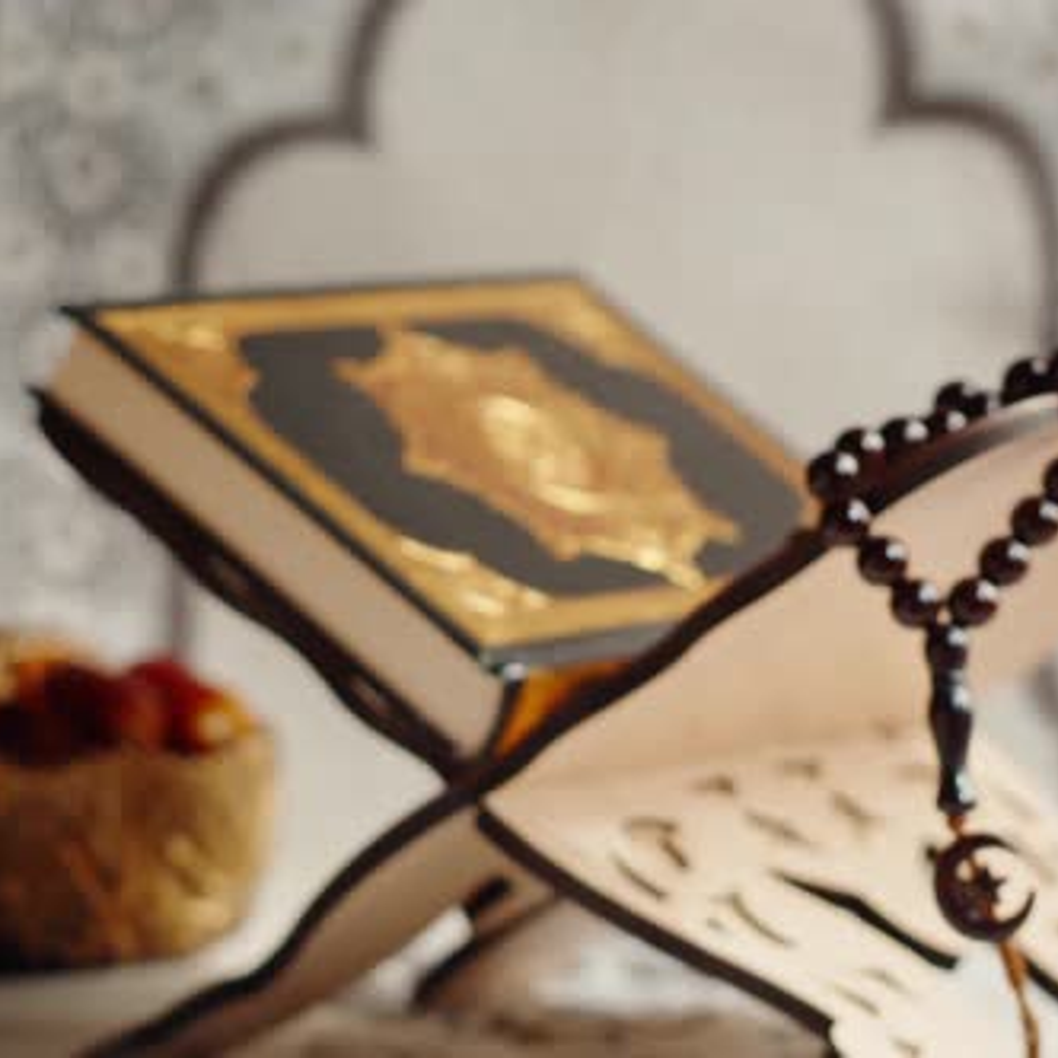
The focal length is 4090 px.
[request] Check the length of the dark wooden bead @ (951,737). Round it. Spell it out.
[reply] three centimetres
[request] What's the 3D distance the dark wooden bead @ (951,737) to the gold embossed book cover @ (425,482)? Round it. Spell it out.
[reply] seventeen centimetres
